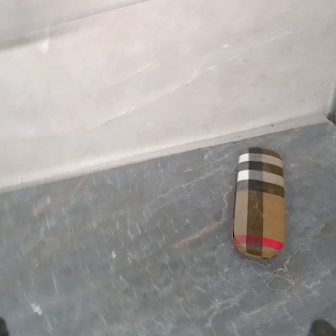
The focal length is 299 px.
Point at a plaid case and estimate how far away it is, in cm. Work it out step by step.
Pixel: (260, 203)
Edges: (259, 147), (259, 259)
Size in the image = 259 - 147 = 112 px
Actual size: about 14.1 cm
Depth = focal length * actual size / size in the image = 299 * 14.1 / 112 = 37.6 cm
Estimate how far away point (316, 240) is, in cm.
35.2
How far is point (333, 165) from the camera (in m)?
0.419
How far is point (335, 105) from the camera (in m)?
0.509
